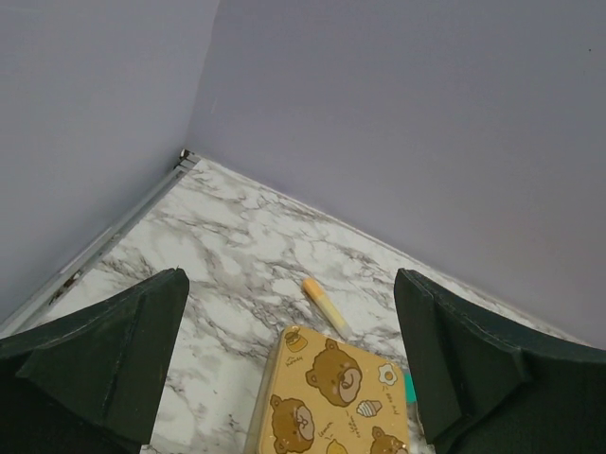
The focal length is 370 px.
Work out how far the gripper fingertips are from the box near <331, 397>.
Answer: 34.4 cm
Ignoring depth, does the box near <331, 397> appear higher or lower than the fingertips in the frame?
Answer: lower
